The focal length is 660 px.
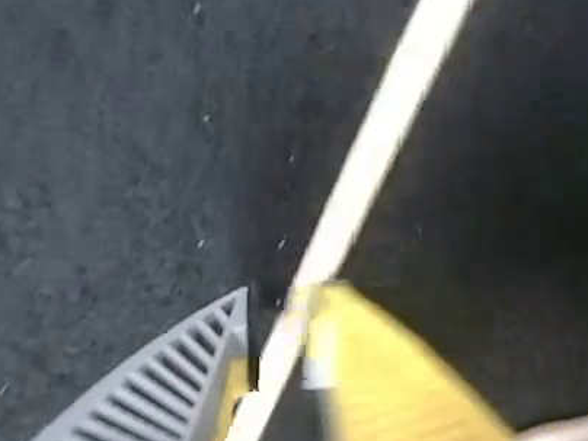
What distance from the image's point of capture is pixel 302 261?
12.1cm

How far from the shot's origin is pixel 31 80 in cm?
10.8

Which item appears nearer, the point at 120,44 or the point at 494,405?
the point at 120,44

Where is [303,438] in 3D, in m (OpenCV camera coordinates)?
(0.002, 0.044, 0.135)

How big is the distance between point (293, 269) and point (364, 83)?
0.04m

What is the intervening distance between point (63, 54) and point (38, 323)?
0.05 metres

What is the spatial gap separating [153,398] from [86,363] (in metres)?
0.04

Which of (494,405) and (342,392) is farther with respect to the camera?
(494,405)

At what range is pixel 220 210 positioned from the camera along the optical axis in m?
0.12

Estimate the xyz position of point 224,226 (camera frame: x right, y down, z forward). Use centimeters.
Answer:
(-1.2, 0.1, 11.8)

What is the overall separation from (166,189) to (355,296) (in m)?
0.04

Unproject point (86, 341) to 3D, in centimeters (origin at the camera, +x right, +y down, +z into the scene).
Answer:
(-4.0, 2.3, 12.8)

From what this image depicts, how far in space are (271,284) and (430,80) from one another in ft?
0.15

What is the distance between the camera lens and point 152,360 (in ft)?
0.35

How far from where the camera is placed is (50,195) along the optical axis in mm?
116

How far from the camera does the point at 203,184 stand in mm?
115

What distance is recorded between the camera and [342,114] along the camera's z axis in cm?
10.9

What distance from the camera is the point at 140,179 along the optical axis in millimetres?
112

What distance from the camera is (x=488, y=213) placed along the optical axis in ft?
0.38

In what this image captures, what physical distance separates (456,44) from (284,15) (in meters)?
0.03
